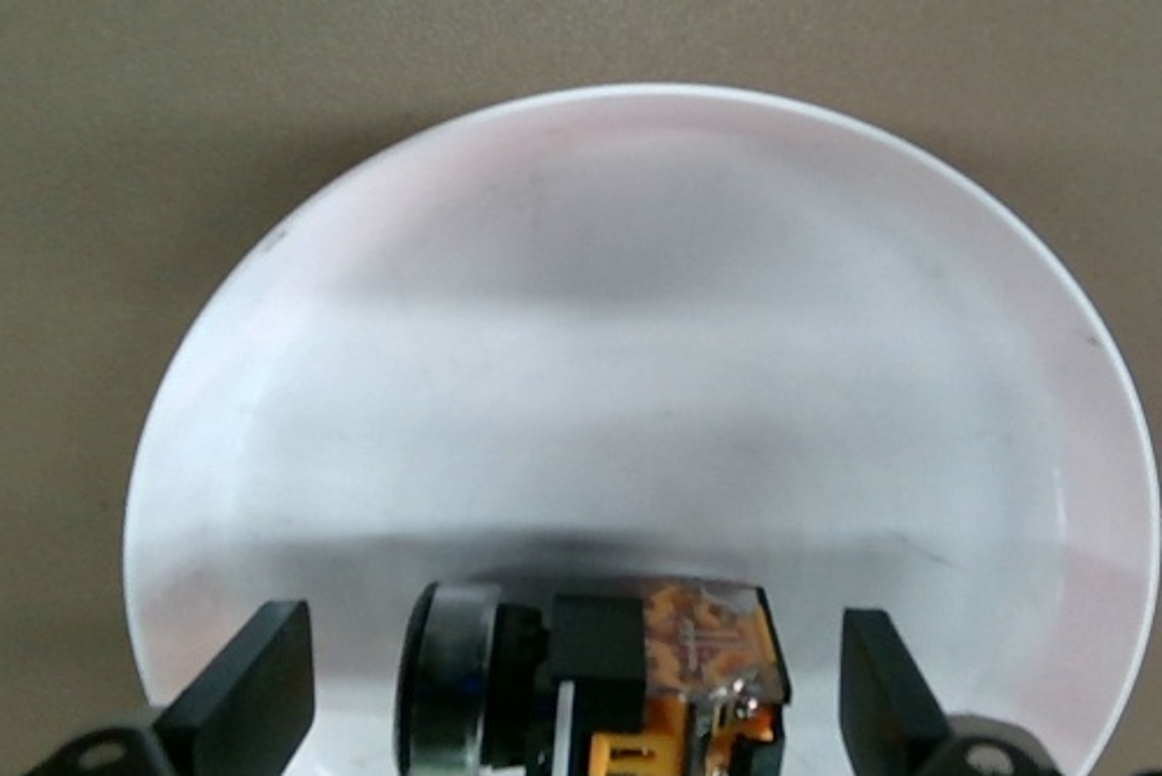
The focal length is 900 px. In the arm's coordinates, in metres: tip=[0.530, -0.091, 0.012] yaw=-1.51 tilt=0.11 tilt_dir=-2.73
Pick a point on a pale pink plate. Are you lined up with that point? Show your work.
Pale pink plate: pixel (639, 320)
Going straight down, the gripper lands at: (584, 630)
Offset right in the picture ≈ 0.011 m
Offset up in the picture ≈ 0.054 m
Picture right, in the arm's axes = (cos(yaw), sin(yaw)) = (cos(-1.51), sin(-1.51)) = (0.061, -0.998)
Picture up, in the arm's axes = (-sin(yaw), cos(yaw)) = (0.998, 0.061)
Move = offset right × picture right + offset up × picture up = 0.011 × (0.061, -0.998) + 0.054 × (0.998, 0.061) = (0.055, -0.008) m
Goal = tip + move = (0.530, -0.091) + (0.055, -0.008) = (0.585, -0.099) m
Distance to move = √(0.055² + (-0.008)²) = 0.056 m
Lined up (within 0.02 m)? 0.056 ≥ 0.02, so no
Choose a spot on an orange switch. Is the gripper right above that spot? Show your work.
Orange switch: pixel (639, 695)
Going straight down, the gripper lands at: (584, 630)
Offset right in the picture ≈ 0.010 m
Offset up in the picture ≈ -0.002 m
Picture right, in the arm's axes = (cos(yaw), sin(yaw)) = (cos(-1.51), sin(-1.51)) = (0.061, -0.998)
Picture up, in the arm's axes = (-sin(yaw), cos(yaw)) = (0.998, 0.061)
Move = offset right × picture right + offset up × picture up = 0.010 × (0.061, -0.998) + (-0.002) × (0.998, 0.061) = (-0.001, -0.010) m
Goal = tip + move = (0.530, -0.091) + (-0.001, -0.010) = (0.529, -0.101) m
Distance to move = √((-0.001)² + (-0.010)²) = 0.010 m
Lined up (within 0.02 m)? 0.010 < 0.02, so yes
